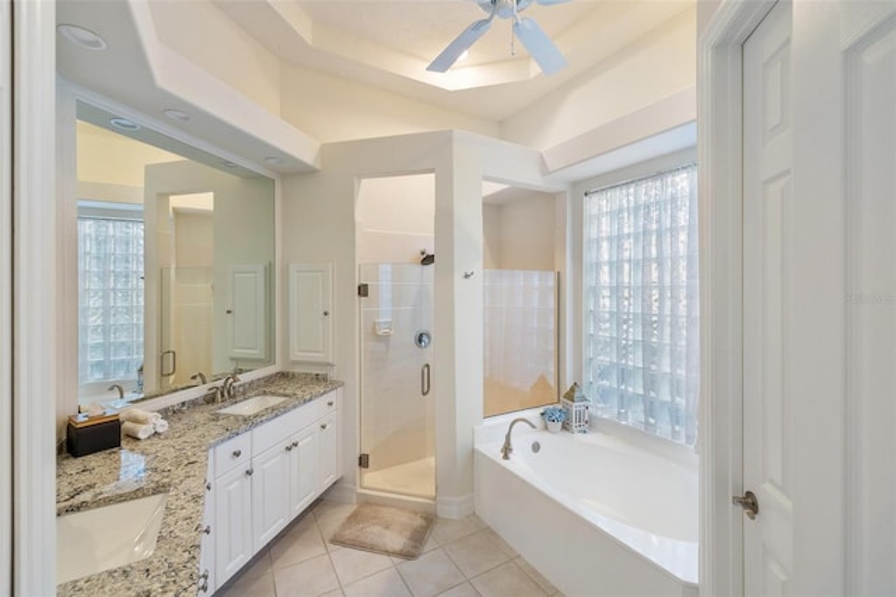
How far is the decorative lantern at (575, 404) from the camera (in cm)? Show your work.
Edges: (575, 382), (575, 433)
True size: about 38.5 cm
Size in the image = 433 - 382 = 51 px
Focal length: about 380 px
Depth = focal length * true size / size in the image = 380 * 38.5 / 51 = 286.9 cm
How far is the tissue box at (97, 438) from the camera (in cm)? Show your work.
Edges: (66, 435), (121, 435)
True size: about 22.7 cm
Size in the image = 121 - 66 = 55 px
Depth = focal length * true size / size in the image = 380 * 22.7 / 55 = 156.8 cm
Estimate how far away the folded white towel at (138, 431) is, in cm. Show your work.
Edges: (122, 429), (155, 432)
True size: about 14.9 cm
Size in the image = sqrt((155 - 122)^2 + (432 - 429)^2) = 33 px
Depth = focal length * true size / size in the image = 380 * 14.9 / 33 = 171.6 cm
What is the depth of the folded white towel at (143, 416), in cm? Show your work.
Edges: (119, 411), (162, 418)
True size: about 20.0 cm
Size in the image = sqrt((162 - 119)^2 + (418 - 411)^2) = 44 px
Depth = focal length * true size / size in the image = 380 * 20.0 / 44 = 172.7 cm
